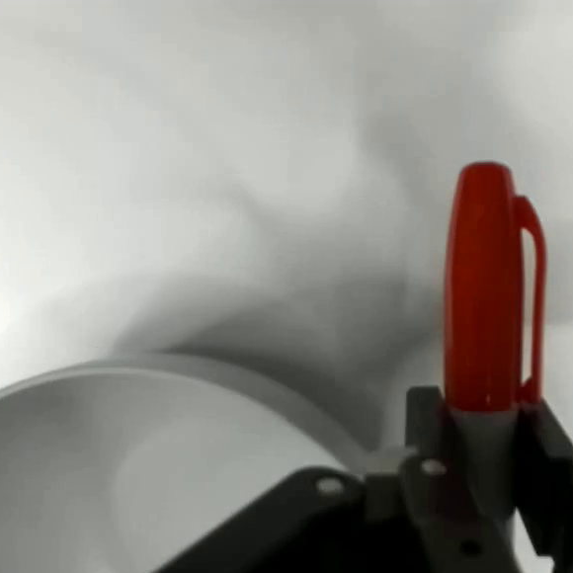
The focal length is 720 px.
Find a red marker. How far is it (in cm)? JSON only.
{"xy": [495, 213], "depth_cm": 15.4}
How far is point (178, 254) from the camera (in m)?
0.244
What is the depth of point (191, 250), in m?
0.243
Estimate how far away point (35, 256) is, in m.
0.254
